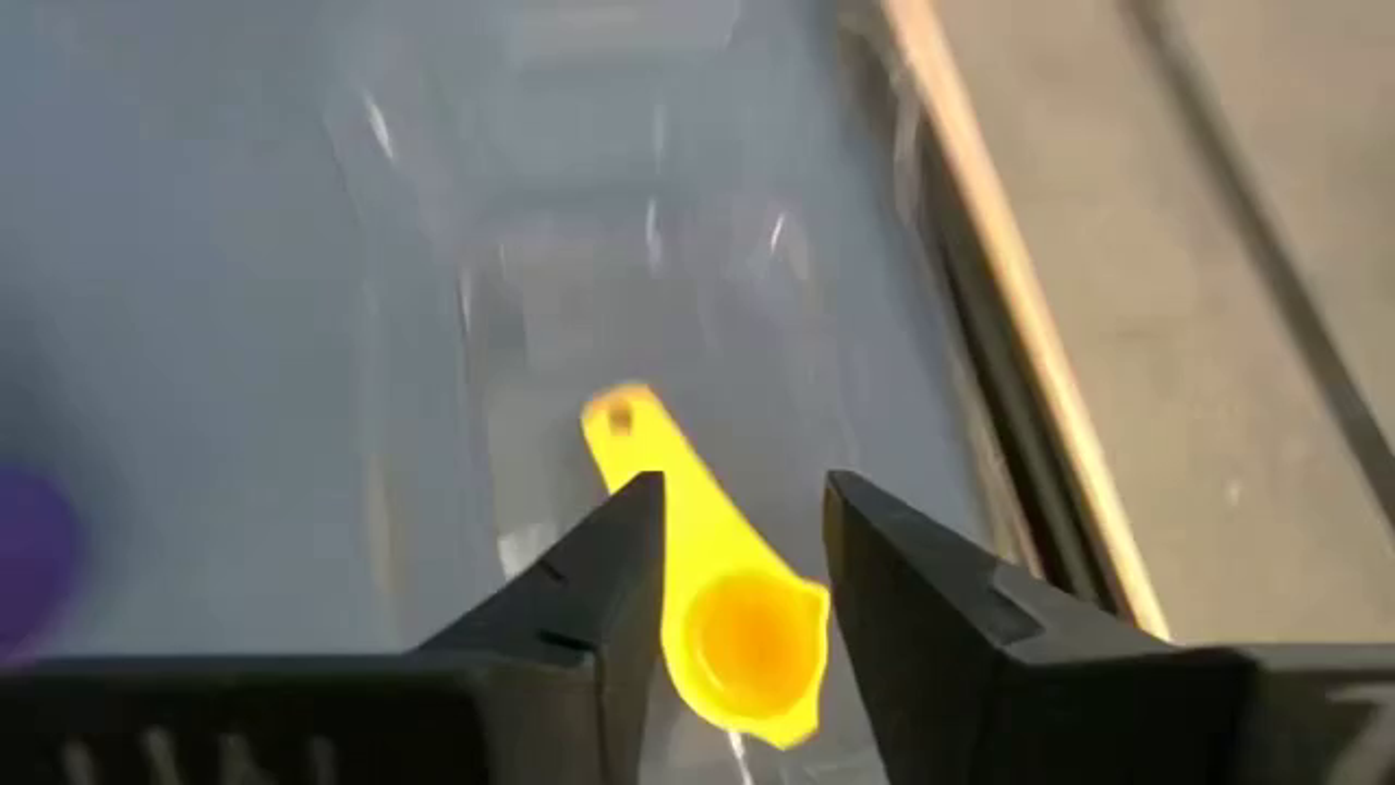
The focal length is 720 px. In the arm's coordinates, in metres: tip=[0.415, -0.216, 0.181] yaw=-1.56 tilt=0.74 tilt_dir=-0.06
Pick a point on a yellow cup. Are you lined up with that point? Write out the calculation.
Yellow cup: at (731, 600)
Spot straight below the gripper: (696, 604)
Offset right in the image ≈ 0.012 m
Offset up in the image ≈ 0.002 m
Image right, in the arm's axes = (cos(yaw), sin(yaw)) = (cos(-1.56), sin(-1.56)) = (0.011, -1.000)
Image up, in the arm's axes = (-sin(yaw), cos(yaw)) = (1.000, 0.011)
Move = offset right * image right + offset up * image up = 0.012 * (0.011, -1.000) + 0.002 * (1.000, 0.011) = (0.002, -0.012) m
Goal = tip + move = (0.415, -0.216) + (0.002, -0.012) = (0.417, -0.228) m
Length of the move = sqrt(0.002^2 + (-0.012)^2) = 0.012 m
Lined up (within 0.02 m)? 0.012 < 0.02, so yes
